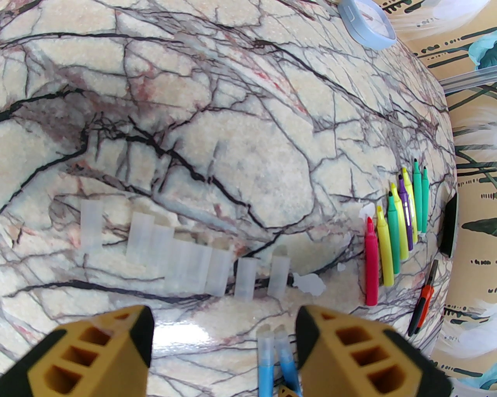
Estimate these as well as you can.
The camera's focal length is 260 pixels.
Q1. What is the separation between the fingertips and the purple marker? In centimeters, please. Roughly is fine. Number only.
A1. 33

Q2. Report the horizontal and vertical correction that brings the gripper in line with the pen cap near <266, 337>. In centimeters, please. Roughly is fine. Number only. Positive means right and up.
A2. 5, -13

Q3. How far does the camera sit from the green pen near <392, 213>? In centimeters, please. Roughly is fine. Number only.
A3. 28

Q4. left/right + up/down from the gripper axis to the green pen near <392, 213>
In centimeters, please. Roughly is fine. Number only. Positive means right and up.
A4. 23, -7

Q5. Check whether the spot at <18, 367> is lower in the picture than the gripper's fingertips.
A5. yes

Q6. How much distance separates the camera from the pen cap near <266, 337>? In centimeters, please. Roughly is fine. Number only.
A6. 21

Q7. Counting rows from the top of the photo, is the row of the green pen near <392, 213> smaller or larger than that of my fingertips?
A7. smaller

